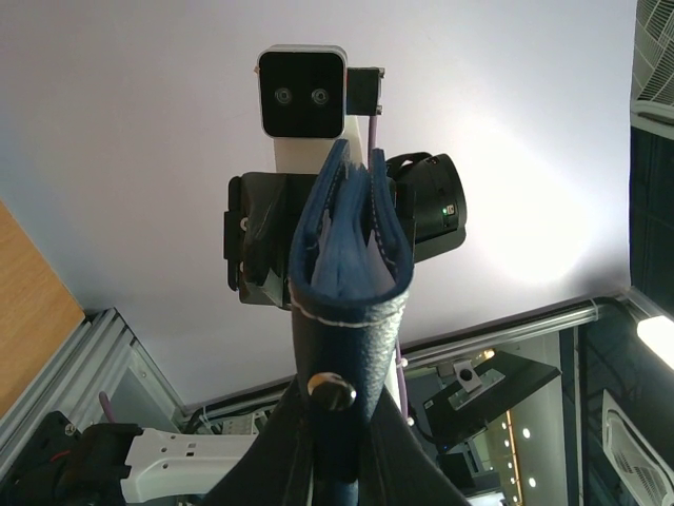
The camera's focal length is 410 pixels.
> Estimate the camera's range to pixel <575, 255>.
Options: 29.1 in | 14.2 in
29.1 in
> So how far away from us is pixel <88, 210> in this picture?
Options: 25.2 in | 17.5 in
25.2 in
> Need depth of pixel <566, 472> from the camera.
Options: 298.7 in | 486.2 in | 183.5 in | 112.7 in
183.5 in
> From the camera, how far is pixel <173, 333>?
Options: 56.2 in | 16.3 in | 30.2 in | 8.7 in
30.2 in
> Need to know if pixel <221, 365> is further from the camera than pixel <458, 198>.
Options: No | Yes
Yes
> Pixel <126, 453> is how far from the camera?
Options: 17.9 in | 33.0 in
17.9 in
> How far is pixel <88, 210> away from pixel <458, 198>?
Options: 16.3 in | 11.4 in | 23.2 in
23.2 in
